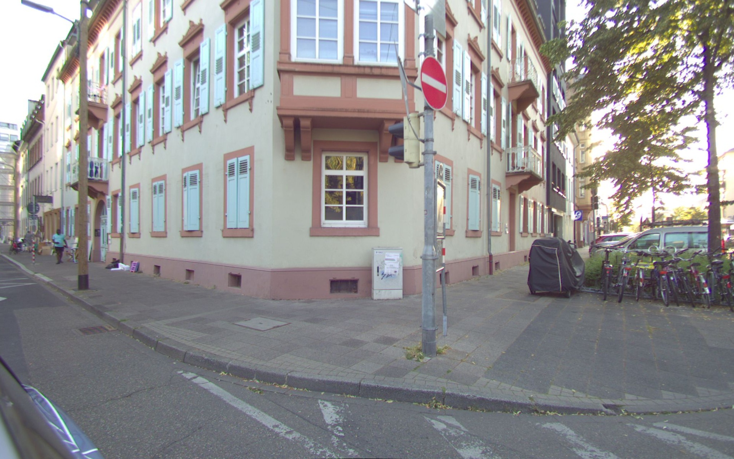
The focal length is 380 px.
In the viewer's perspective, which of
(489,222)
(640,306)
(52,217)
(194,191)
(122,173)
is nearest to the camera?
(640,306)

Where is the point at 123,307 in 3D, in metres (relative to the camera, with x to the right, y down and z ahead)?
(-4.75, 1.53, 7.63)

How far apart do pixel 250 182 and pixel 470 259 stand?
21.3ft

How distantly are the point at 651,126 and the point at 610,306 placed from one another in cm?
668

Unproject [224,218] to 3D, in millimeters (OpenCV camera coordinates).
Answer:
(-3365, -219, 9385)

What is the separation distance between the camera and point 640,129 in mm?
10874

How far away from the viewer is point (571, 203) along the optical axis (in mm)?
33554

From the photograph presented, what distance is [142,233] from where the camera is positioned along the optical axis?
13.8 metres

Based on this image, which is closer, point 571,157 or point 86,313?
point 86,313

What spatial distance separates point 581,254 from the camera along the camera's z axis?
9.10 metres

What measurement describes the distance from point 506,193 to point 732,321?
8.79 metres

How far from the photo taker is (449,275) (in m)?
9.78

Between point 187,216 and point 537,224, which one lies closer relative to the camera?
point 187,216

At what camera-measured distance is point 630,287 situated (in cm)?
777

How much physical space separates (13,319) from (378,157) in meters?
7.48

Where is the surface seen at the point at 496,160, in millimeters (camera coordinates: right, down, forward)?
(4840, -2359, 13650)

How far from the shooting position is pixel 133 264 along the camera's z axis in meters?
14.2

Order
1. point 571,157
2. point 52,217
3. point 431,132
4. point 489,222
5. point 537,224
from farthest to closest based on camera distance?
1. point 571,157
2. point 52,217
3. point 537,224
4. point 489,222
5. point 431,132

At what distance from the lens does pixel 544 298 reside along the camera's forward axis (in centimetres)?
800

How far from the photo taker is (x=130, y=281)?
11659mm

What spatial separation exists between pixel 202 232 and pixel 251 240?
8.37 ft

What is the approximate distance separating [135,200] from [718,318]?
16.5 metres

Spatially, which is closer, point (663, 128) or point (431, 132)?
point (431, 132)
